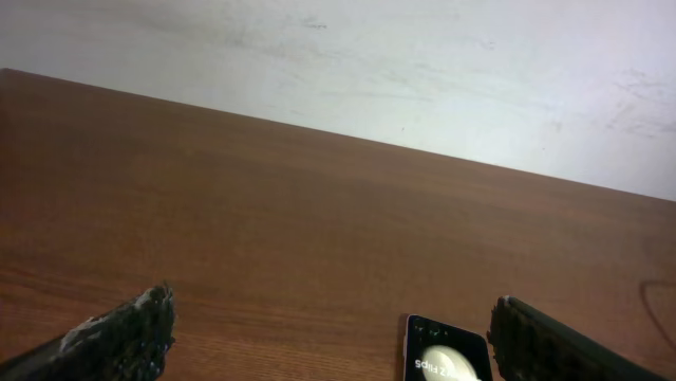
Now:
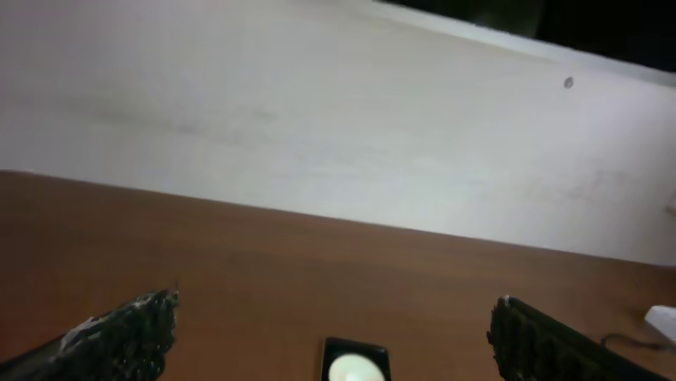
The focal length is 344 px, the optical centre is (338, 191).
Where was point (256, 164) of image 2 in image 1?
[303, 81]
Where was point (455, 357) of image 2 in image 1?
[510, 286]
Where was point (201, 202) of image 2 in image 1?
[247, 121]
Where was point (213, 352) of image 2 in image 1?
[263, 260]
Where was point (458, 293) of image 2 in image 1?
[515, 226]
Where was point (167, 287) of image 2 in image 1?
[217, 197]
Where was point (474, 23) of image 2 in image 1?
out of view
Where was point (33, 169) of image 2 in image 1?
[87, 82]
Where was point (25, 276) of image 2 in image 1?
[87, 179]
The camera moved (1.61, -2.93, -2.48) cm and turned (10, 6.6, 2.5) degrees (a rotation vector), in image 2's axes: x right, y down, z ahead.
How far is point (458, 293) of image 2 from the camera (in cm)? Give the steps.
Same point in image 1: (515, 226)
Lens distortion: small
Corrected for the turn = (515, 226) rotated by (-10, -6.6, -2.5) degrees = (475, 278)
Shift in x = 475 - 458 = 17 px
Pixels from centre = 475 - 338 = 137 px
Depth = (focal length * move right - pixels from centre * move ahead) / shift = (344 * 1.61 - 137 * (-2.48)) / 17 = (553.84 - (-339.76)) / 17 = 893.6 / 17 = 52.6 cm
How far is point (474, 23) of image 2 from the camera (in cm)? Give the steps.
Same point in image 1: out of view, so can't triangulate
Depth by eye ~ 59.4 cm
